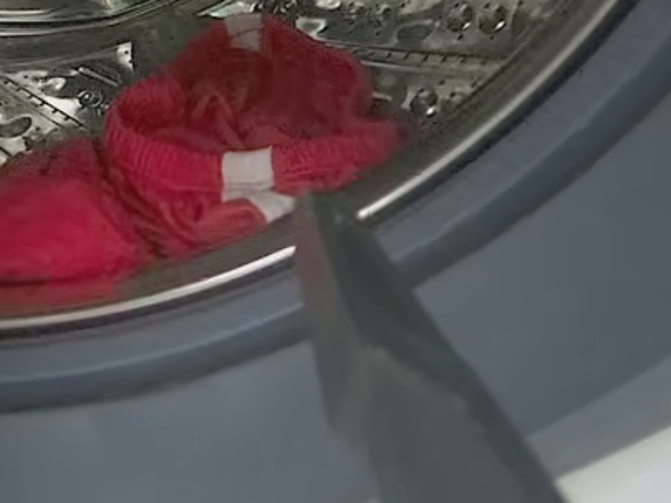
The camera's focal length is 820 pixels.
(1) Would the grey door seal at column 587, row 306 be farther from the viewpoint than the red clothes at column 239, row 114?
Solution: nope
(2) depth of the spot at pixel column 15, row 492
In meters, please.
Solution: about 0.206 m
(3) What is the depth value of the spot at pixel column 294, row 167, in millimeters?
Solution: about 309 mm
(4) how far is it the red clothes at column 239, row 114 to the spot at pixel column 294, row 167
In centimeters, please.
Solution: about 4.7 cm
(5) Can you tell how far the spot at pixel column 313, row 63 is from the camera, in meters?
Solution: about 0.380 m
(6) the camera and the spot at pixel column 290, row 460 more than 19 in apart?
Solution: nope
